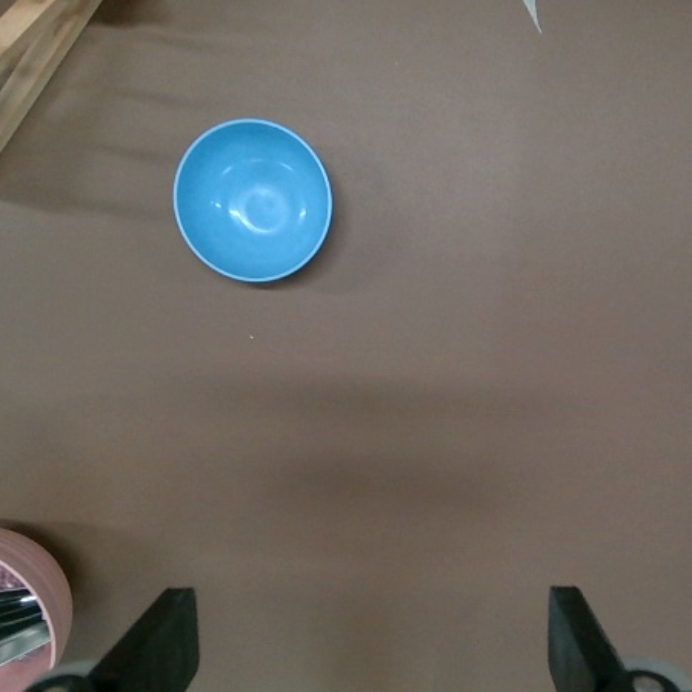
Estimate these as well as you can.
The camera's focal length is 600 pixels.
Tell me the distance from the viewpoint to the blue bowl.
0.538 meters
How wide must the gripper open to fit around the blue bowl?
0.134 meters
